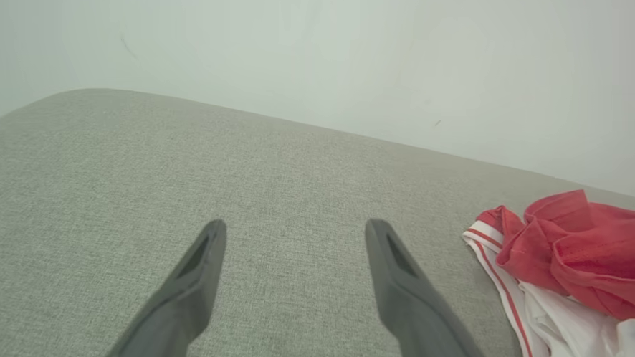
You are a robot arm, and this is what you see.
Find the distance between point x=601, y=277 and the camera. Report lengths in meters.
It's 0.215 meters away.
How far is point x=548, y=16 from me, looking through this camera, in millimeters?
612 millimeters, roughly.
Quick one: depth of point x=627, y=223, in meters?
0.236 meters, roughly.
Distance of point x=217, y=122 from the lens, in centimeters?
It's 41.7 centimeters away.
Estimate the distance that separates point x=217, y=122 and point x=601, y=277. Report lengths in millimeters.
Straight line: 381 millimeters.
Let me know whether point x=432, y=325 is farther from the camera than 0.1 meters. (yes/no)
No.
